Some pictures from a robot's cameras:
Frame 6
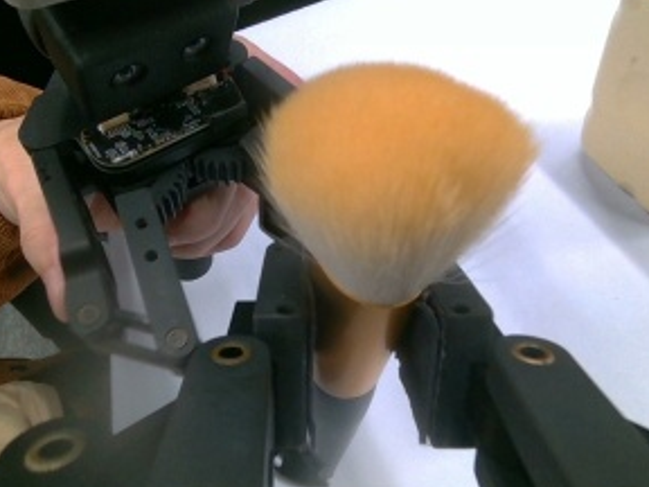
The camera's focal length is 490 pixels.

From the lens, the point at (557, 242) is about 10.7 inches away.
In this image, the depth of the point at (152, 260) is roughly 5.1 inches.
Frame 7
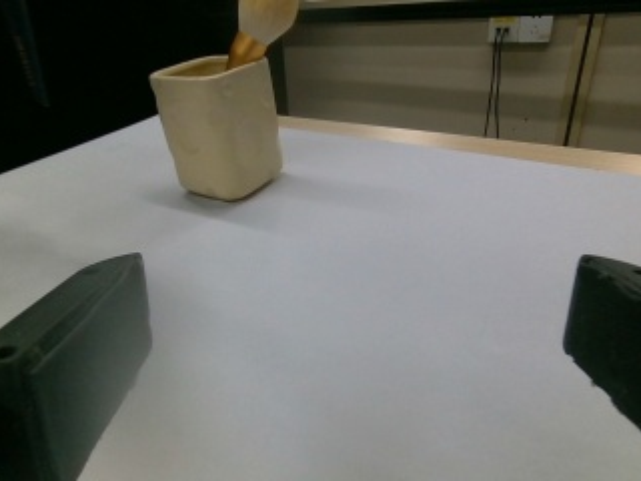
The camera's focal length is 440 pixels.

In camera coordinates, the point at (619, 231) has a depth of 11.4 inches.
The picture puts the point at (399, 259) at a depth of 11.3 inches.
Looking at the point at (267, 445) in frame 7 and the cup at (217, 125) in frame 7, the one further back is the cup at (217, 125) in frame 7.
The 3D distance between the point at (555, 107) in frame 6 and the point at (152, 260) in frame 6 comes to 11.7 inches.
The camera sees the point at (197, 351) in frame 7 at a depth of 9.3 inches.
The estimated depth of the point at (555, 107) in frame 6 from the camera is 12.9 inches.
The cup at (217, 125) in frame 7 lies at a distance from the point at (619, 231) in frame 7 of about 11.7 inches.
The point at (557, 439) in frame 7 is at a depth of 6.8 inches.
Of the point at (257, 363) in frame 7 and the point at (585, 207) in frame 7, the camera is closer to the point at (257, 363) in frame 7.
